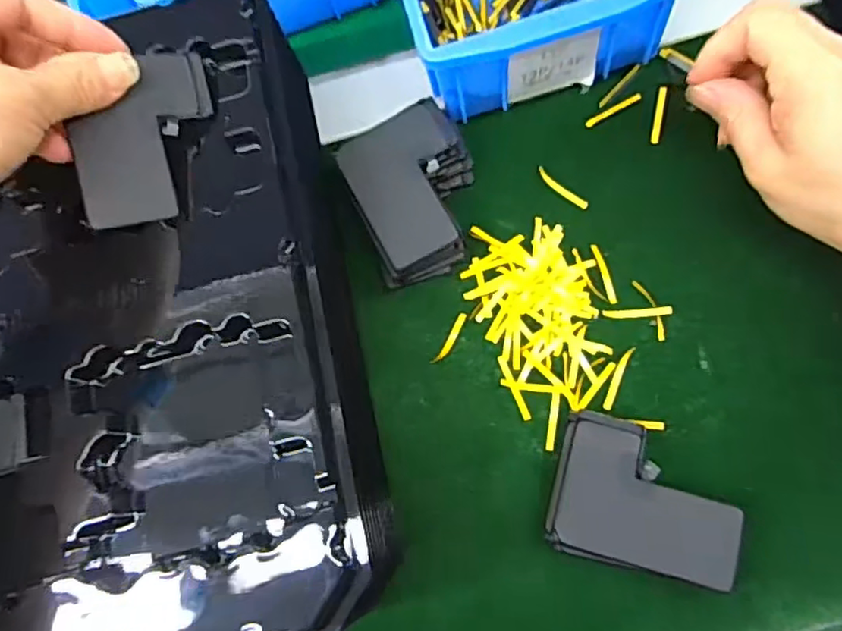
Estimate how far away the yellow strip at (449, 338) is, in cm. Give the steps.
Endpoints: (465, 313), (438, 361)
Real size ≈ 2.8 cm
Size in pixels = sqrt((465 - 438)^2 + (361 - 313)^2) = 55 px
Focal length ≈ 600 px
Depth = focal length * real size / size in pixels = 600 * 2.8 / 55 = 30.5 cm
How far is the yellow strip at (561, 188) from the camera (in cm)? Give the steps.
Endpoints: (537, 170), (587, 209)
Real size ≈ 3.4 cm
Size in pixels = sqrt((587 - 537)^2 + (209 - 170)^2) = 63 px
Depth = focal length * real size / size in pixels = 600 * 3.4 / 63 = 32.4 cm
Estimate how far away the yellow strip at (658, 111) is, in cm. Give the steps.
Endpoints: (663, 85), (654, 145)
Real size ≈ 3.3 cm
Size in pixels = sqrt((663 - 654)^2 + (145 - 85)^2) = 61 px
Depth = focal length * real size / size in pixels = 600 * 3.3 / 61 = 32.5 cm
